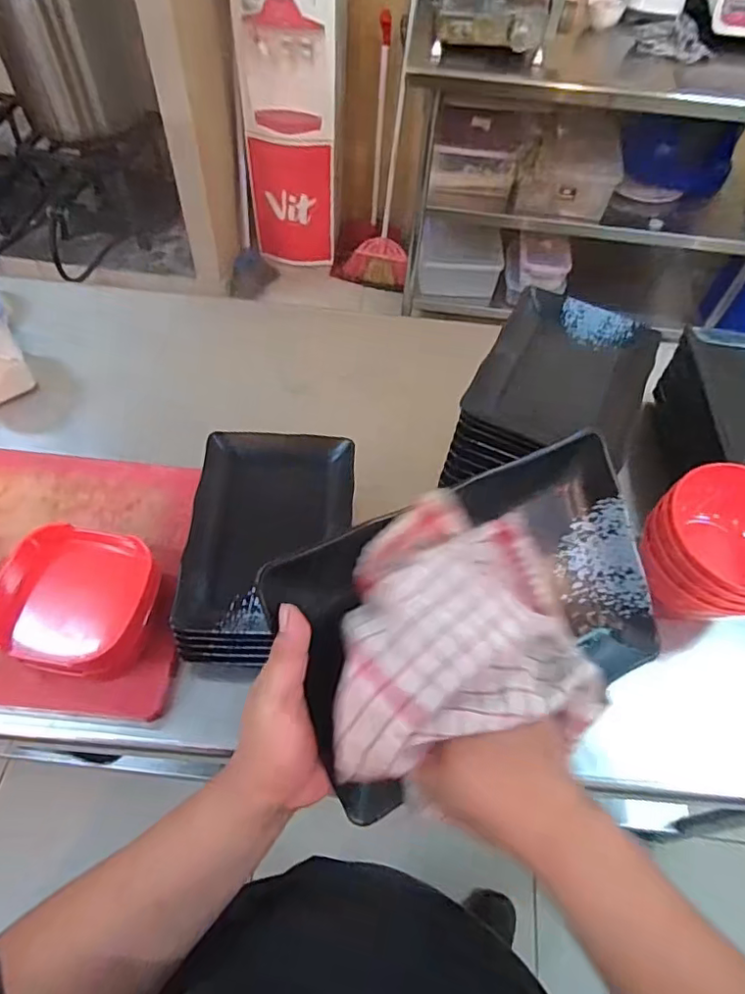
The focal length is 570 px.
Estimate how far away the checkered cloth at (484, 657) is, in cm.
34.2
